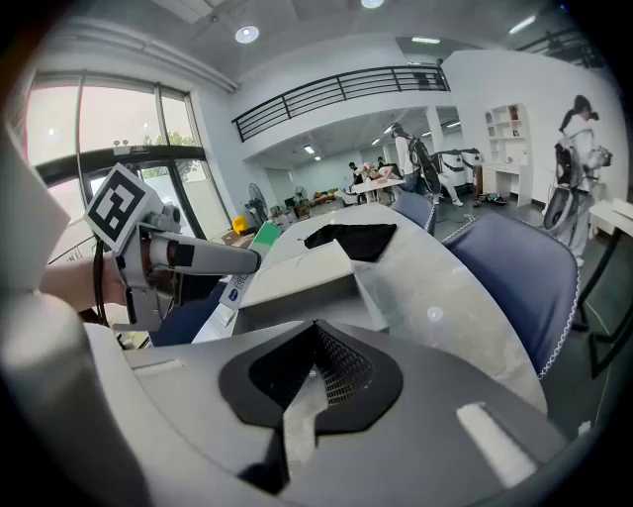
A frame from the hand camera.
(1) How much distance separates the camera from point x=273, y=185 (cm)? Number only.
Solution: 462.0
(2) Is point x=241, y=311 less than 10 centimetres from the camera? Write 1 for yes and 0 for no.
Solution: 0
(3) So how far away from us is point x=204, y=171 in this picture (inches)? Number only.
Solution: 107.5
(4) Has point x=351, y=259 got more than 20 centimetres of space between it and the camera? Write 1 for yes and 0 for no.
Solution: 1
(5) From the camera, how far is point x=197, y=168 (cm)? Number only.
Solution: 256.8
